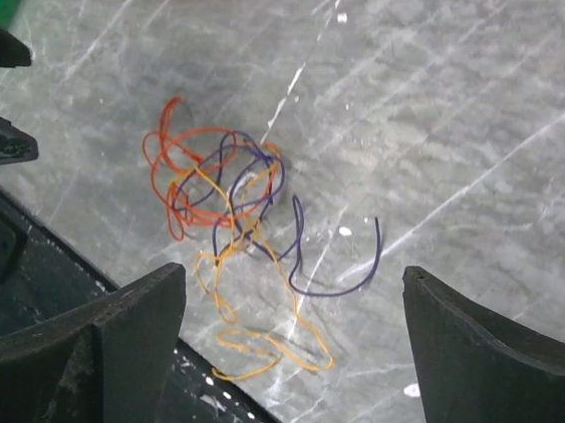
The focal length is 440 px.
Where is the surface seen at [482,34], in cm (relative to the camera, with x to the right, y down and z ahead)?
(12.0, -10.7, 25.5)

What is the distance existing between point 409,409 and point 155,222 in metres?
0.23

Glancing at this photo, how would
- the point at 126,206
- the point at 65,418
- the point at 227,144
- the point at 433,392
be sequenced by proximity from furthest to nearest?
the point at 126,206 → the point at 227,144 → the point at 433,392 → the point at 65,418

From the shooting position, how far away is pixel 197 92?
33.3cm

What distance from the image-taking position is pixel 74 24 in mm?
387

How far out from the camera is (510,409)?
6.7 cm

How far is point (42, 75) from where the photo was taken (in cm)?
39.9

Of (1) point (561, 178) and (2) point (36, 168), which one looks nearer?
(1) point (561, 178)

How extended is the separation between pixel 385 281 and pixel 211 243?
0.424 feet

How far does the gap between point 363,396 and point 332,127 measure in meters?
0.17

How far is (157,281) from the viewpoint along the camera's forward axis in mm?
124

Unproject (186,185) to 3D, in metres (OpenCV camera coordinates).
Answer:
(-0.072, -0.019, 0.332)

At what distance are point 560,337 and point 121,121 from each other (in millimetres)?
343

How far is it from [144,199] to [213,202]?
0.06 meters

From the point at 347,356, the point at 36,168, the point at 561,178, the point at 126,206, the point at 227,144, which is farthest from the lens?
the point at 36,168

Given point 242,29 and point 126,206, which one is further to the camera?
point 126,206

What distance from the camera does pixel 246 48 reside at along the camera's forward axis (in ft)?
1.04

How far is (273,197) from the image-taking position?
0.994 ft

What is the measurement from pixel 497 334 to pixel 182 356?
282mm

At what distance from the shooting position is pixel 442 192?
25.9 centimetres

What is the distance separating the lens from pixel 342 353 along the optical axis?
0.912 feet

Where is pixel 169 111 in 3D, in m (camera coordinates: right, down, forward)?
(-0.087, -0.077, 0.342)

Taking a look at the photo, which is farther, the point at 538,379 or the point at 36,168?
the point at 36,168
